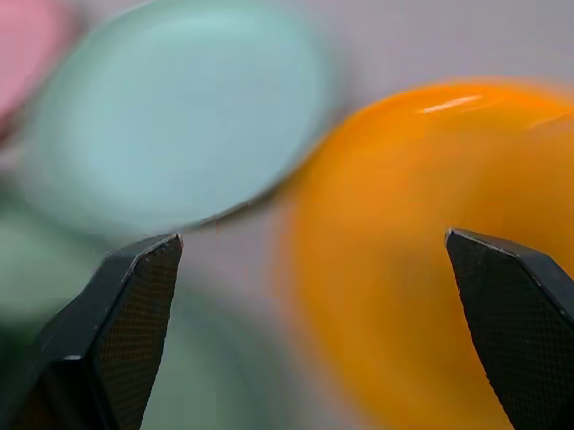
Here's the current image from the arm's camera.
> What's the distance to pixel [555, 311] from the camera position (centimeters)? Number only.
6.5
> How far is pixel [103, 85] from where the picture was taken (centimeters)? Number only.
28.2
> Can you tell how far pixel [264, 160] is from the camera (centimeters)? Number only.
23.5
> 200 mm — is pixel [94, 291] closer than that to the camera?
Yes
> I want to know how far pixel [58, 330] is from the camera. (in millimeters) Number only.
59
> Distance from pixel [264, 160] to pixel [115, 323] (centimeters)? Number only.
18.0
